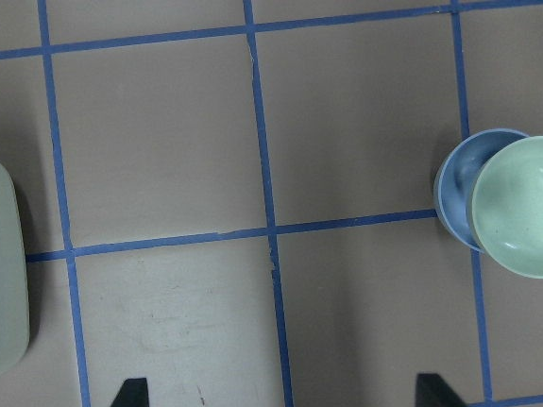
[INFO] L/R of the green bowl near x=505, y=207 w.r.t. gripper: Right.
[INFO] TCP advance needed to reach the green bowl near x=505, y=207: 348 millimetres.
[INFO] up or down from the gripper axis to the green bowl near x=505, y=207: Up.
